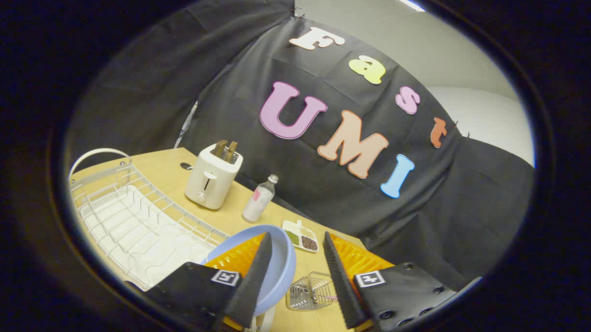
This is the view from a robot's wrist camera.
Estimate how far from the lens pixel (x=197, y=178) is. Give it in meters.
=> 0.395 meters
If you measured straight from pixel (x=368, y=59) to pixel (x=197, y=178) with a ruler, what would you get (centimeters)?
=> 122.5 centimeters
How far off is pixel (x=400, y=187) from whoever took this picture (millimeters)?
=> 844 millimeters
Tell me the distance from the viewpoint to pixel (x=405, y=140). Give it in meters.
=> 0.819 meters
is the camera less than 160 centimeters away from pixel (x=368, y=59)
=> yes
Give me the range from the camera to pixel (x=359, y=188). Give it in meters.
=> 0.839 meters
